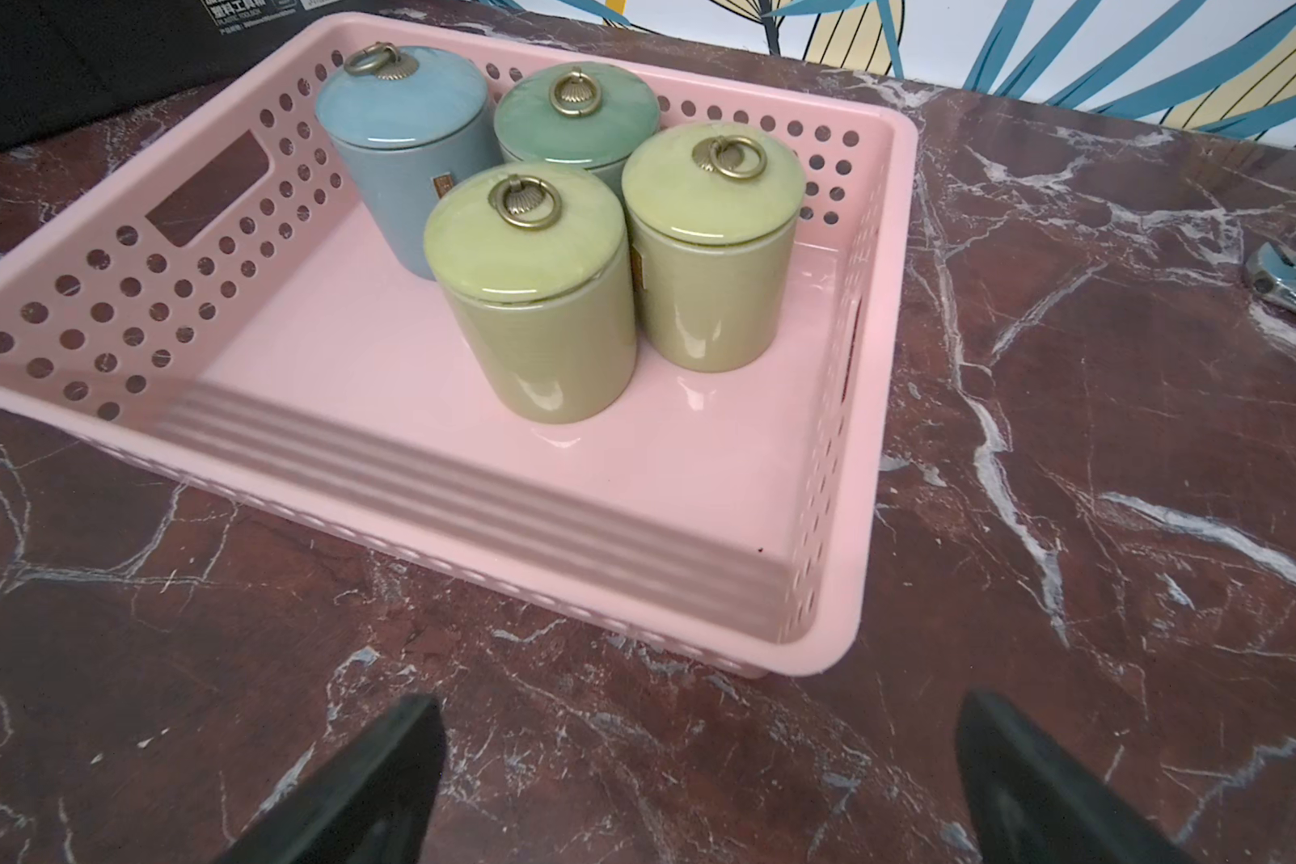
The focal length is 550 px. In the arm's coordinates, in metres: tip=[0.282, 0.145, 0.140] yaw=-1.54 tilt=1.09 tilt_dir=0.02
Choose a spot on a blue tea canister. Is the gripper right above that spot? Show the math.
Blue tea canister: at (406, 111)
Where the gripper would land: (691, 778)
Error right in the picture ≈ -0.138 m
Error up in the picture ≈ 0.238 m
Picture right, in the arm's axes = (cos(yaw), sin(yaw)) = (cos(-1.54), sin(-1.54)) = (0.031, -1.000)
Picture up, in the arm's axes = (-sin(yaw), cos(yaw)) = (1.000, 0.031)
Move = error right × picture right + error up × picture up = -0.138 × (0.031, -1.000) + 0.238 × (1.000, 0.031) = (0.234, 0.145) m
Target = tip + move = (0.282, 0.145) + (0.234, 0.145) = (0.516, 0.290) m
Distance to move = √(0.234² + 0.145²) = 0.275 m
Lined up (within 0.02 m)? 0.275 ≥ 0.02, so no
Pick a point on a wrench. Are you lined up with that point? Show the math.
Wrench: at (1289, 280)
Where the gripper would land: (691, 778)
Error right in the picture ≈ 0.345 m
Error up in the picture ≈ 0.229 m
Picture right, in the arm's axes = (cos(yaw), sin(yaw)) = (cos(-1.54), sin(-1.54)) = (0.031, -1.000)
Picture up, in the arm's axes = (-sin(yaw), cos(yaw)) = (1.000, 0.031)
Move = error right × picture right + error up × picture up = 0.345 × (0.031, -1.000) + 0.229 × (1.000, 0.031) = (0.240, -0.338) m
Target = tip + move = (0.282, 0.145) + (0.240, -0.338) = (0.522, -0.193) m
Distance to move = √(0.240² + (-0.338)²) = 0.415 m
Lined up (within 0.02 m)? 0.415 ≥ 0.02, so no
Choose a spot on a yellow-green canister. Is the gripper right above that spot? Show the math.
Yellow-green canister: at (525, 236)
Where the gripper would land: (691, 778)
Error right in the picture ≈ -0.066 m
Error up in the picture ≈ 0.154 m
Picture right, in the arm's axes = (cos(yaw), sin(yaw)) = (cos(-1.54), sin(-1.54)) = (0.031, -1.000)
Picture up, in the arm's axes = (-sin(yaw), cos(yaw)) = (1.000, 0.031)
Move = error right × picture right + error up × picture up = -0.066 × (0.031, -1.000) + 0.154 × (1.000, 0.031) = (0.152, 0.071) m
Target = tip + move = (0.282, 0.145) + (0.152, 0.071) = (0.434, 0.216) m
Distance to move = √(0.152² + 0.071²) = 0.168 m
Lined up (within 0.02 m)? 0.168 ≥ 0.02, so no
